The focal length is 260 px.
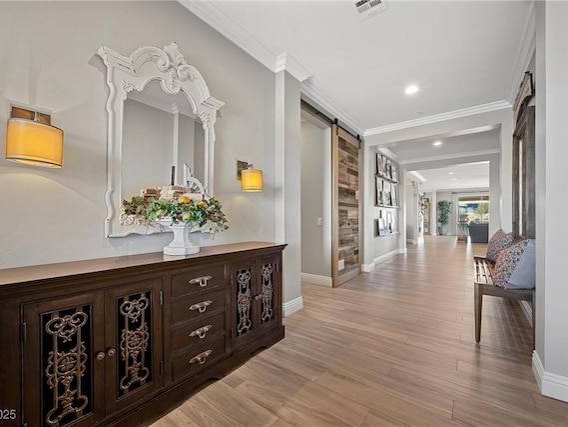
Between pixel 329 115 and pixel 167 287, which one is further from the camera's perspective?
pixel 329 115

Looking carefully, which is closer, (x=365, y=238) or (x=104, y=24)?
(x=104, y=24)

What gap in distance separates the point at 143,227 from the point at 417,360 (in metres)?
2.36

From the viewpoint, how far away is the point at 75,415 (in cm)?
120

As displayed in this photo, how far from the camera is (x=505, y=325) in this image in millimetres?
2778

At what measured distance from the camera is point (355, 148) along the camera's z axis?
203 inches

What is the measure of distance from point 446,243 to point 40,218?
40.6 ft

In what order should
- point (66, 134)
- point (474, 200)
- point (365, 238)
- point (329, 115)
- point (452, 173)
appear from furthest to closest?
point (474, 200), point (452, 173), point (365, 238), point (329, 115), point (66, 134)

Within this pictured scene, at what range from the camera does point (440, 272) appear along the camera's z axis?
17.2ft

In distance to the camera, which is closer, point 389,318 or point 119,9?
point 119,9

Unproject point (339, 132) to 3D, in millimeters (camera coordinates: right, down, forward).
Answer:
(966, -1405, 4499)

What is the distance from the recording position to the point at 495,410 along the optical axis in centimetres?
157

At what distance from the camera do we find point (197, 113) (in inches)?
87.2

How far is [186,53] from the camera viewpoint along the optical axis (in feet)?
7.06

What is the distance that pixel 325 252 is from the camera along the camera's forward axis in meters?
4.35

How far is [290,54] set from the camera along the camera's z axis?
290cm

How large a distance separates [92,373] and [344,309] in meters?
2.66

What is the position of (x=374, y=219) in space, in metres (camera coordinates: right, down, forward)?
(2.08, 0.14, 5.96)

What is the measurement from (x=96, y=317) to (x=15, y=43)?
146cm

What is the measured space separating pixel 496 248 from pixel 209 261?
12.7ft

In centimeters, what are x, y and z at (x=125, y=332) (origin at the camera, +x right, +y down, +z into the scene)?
(-85, 64, 137)

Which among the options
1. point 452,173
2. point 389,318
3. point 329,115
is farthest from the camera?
point 452,173

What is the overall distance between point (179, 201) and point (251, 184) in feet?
2.85
